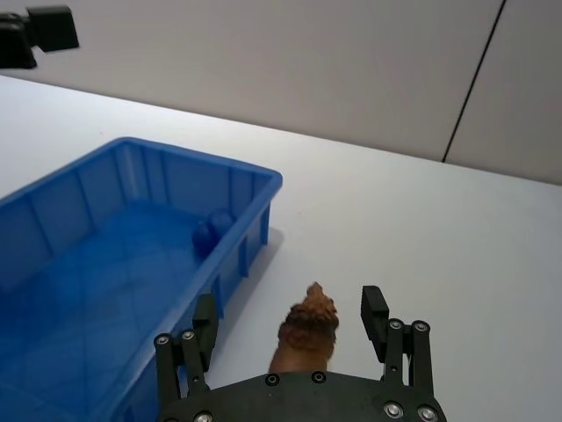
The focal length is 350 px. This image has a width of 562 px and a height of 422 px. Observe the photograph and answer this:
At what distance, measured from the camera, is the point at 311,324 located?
19.8 centimetres

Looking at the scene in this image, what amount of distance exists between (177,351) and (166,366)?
0.012 meters

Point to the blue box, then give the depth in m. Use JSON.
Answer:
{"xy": [202, 157], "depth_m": 0.330}

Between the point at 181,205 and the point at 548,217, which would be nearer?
the point at 181,205

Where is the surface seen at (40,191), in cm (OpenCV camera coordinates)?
(-19.2, -1.6, 27.5)

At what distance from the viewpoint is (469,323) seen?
0.948ft

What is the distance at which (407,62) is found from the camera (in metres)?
0.478

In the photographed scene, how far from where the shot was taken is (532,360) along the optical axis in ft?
0.871

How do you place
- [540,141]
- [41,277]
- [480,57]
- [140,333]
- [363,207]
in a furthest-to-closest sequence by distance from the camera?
[540,141], [480,57], [363,207], [41,277], [140,333]

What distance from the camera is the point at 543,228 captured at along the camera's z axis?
0.413 meters

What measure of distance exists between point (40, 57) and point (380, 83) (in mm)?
618

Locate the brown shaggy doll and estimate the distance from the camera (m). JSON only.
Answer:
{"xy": [307, 330], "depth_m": 0.197}

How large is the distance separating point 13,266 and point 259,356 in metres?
0.203

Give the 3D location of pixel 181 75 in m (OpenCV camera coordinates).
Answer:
(-0.168, -0.233, 0.588)

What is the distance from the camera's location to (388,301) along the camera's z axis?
0.302m

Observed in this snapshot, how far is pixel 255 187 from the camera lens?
328 millimetres

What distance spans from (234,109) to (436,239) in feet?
1.282

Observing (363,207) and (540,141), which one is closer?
(363,207)

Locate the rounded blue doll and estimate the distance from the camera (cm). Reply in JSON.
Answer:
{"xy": [212, 230], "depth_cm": 30.1}

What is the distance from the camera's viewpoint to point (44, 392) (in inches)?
8.43
